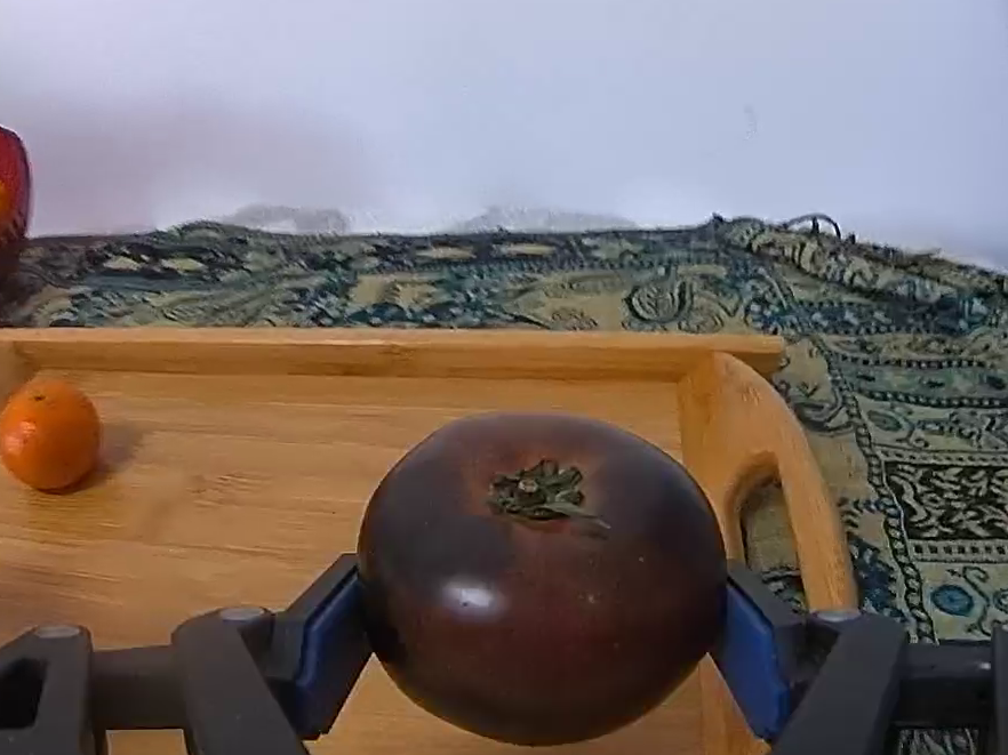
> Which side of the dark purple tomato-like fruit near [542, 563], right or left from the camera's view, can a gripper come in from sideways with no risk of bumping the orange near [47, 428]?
right
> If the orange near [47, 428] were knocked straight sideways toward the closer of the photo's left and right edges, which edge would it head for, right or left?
left
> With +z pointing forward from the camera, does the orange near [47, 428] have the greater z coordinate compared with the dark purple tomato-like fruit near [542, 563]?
yes
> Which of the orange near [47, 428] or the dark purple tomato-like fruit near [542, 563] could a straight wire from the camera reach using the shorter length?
the dark purple tomato-like fruit
